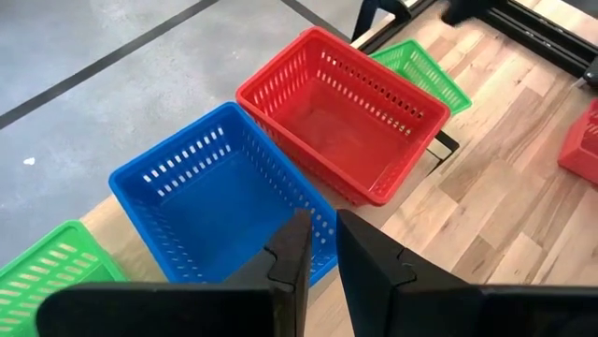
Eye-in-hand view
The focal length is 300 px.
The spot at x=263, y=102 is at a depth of 28.7 cm.
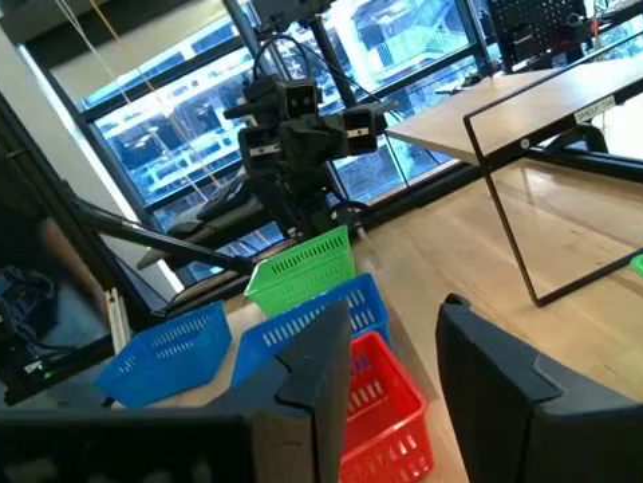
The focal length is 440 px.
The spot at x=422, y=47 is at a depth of 273.0 cm.
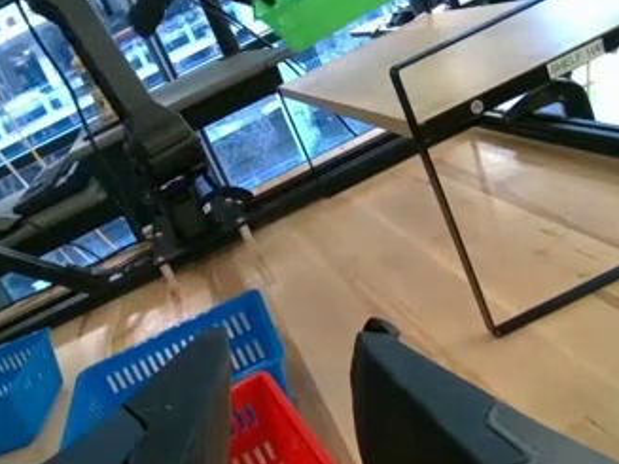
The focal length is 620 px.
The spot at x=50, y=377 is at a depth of 55.2 cm.
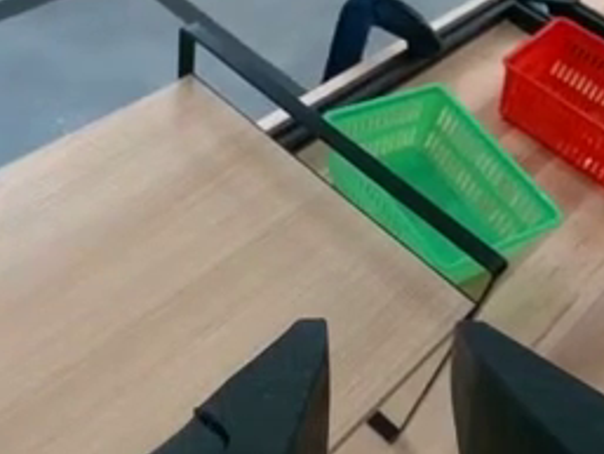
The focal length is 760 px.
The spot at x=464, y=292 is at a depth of 34.7 cm.
